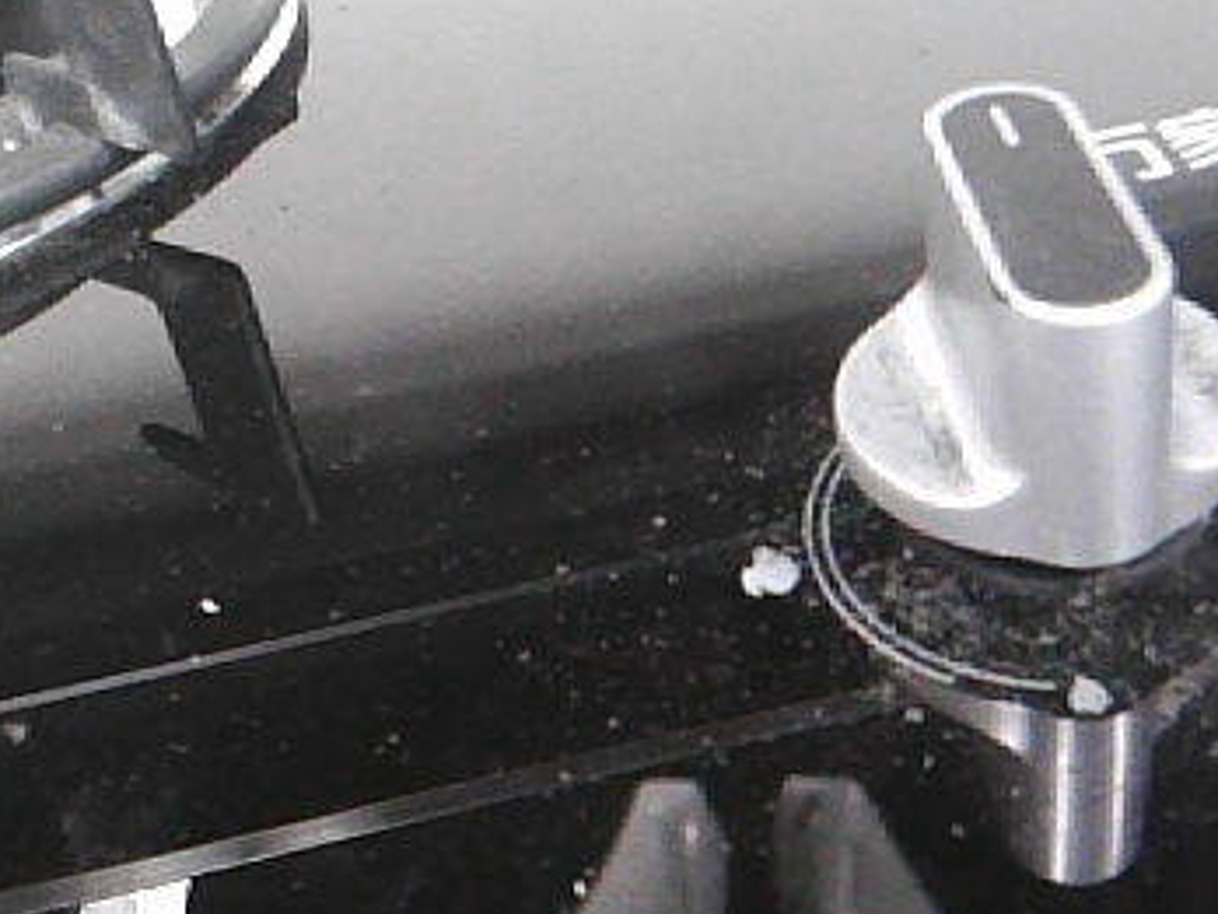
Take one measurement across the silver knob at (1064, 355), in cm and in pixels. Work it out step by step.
Actual size ≈ 3.7 cm
Edge pixels: (999, 550), (1122, 185)
Apparent size = √((1122 − 999)² + (550 − 185)²) = 385 px
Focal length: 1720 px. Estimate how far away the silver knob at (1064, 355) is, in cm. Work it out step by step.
Depth = focal length × actual size / apparent size = 1720 × 3.7 / 385 = 16.5 cm
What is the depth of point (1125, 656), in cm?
17.2
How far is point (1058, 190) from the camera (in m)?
0.168
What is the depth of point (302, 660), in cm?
18.7
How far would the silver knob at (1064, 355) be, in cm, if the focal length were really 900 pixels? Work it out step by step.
Depth = focal length × actual size / apparent size = 900 × 3.7 / 385 = 8.6 cm
